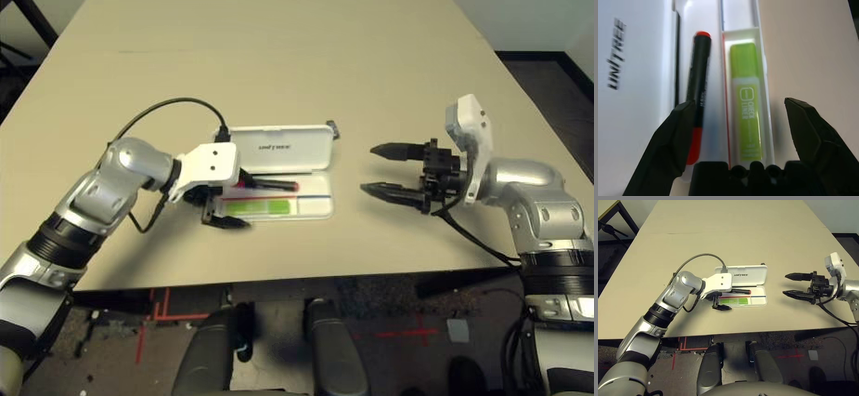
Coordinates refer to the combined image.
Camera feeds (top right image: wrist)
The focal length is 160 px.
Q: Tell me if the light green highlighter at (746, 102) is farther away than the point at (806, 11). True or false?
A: False
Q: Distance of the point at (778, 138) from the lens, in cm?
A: About 14.6cm
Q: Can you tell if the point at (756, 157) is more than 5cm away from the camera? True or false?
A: True
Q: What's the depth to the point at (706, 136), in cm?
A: About 14.5cm
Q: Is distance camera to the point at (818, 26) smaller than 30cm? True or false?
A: True
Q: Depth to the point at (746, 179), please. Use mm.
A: About 61mm
